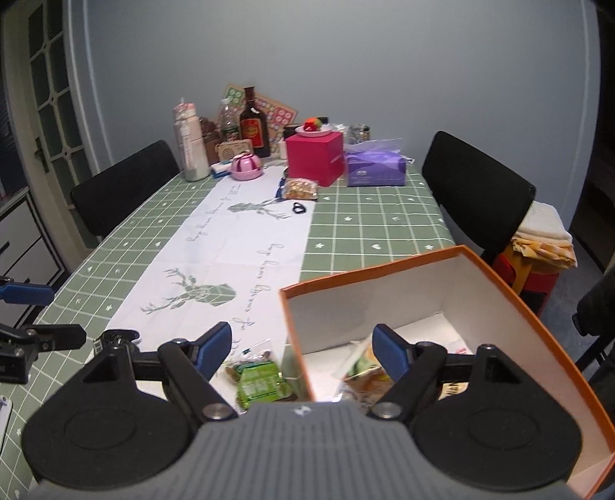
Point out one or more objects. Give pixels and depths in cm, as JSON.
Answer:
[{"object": "pink box", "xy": [315, 160], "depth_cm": 68.1}, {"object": "green snack packet", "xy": [261, 383], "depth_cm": 28.7}, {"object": "purple tissue pack", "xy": [375, 167], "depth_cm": 66.7}, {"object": "pink pot", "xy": [246, 167], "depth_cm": 76.7}, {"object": "tall canister", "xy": [190, 150], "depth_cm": 76.2}, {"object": "orange cardboard box", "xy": [481, 269], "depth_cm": 27.0}]

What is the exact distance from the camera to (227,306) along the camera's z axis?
41.1cm

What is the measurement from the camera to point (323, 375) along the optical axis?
12.15 inches

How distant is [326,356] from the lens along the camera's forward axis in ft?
1.082

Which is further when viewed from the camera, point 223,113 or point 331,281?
point 223,113

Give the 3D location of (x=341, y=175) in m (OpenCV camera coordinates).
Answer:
(0.106, -0.233, 0.770)

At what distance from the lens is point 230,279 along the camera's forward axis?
458 millimetres

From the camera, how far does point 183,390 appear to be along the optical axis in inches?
2.48

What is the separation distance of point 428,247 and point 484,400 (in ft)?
1.545

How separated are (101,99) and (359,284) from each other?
4.387 feet

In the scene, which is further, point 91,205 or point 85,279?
point 91,205

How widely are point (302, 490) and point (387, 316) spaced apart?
12.35 inches

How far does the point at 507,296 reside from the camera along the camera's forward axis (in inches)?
9.19

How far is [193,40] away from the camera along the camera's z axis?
0.746 metres

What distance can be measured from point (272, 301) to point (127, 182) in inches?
26.77

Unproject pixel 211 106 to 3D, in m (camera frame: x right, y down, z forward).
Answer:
(-0.331, -0.555, 0.902)

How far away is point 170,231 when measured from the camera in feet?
1.985

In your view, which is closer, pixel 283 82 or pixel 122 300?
pixel 122 300
